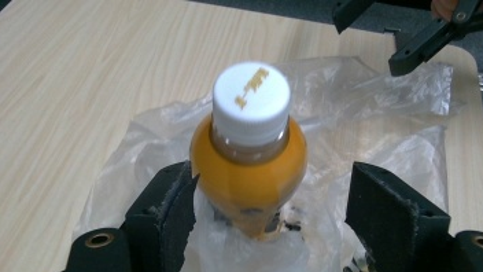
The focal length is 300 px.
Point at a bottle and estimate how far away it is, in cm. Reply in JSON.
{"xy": [249, 142], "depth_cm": 11.7}
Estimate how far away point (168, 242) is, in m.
0.073
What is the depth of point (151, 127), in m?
0.261
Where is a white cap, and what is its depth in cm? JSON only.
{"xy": [250, 88], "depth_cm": 11.1}
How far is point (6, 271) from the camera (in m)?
0.238
